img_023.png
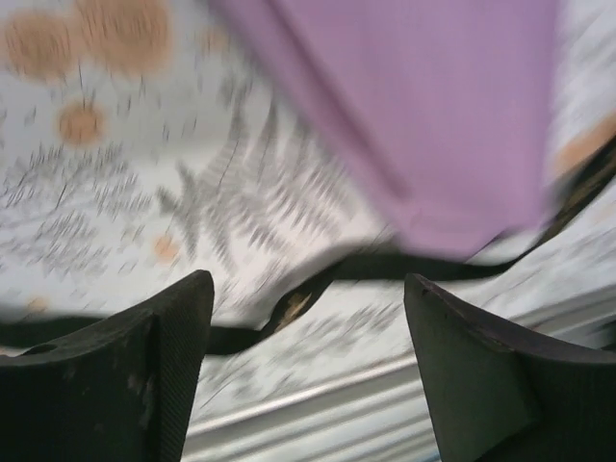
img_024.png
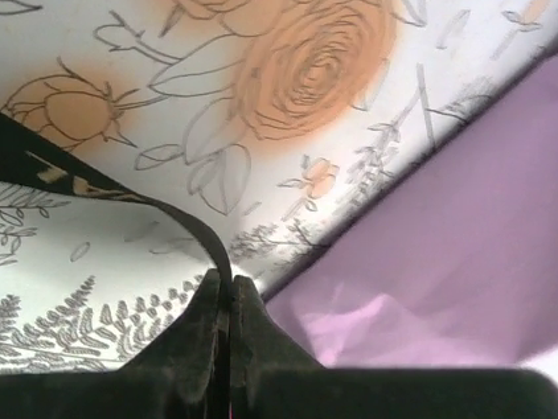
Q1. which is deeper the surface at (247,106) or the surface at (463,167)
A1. The surface at (463,167).

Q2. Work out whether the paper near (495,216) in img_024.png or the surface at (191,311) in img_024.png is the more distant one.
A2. The paper near (495,216) in img_024.png.

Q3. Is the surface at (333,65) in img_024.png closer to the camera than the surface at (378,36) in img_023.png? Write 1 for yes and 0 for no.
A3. 1

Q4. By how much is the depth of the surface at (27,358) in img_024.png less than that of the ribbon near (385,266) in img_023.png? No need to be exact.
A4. 6 inches.

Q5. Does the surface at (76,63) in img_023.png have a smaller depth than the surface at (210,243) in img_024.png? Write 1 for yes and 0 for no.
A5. 0

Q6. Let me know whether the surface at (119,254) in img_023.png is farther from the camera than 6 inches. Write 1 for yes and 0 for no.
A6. 1

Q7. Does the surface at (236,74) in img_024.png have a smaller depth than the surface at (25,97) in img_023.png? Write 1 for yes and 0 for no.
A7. 1

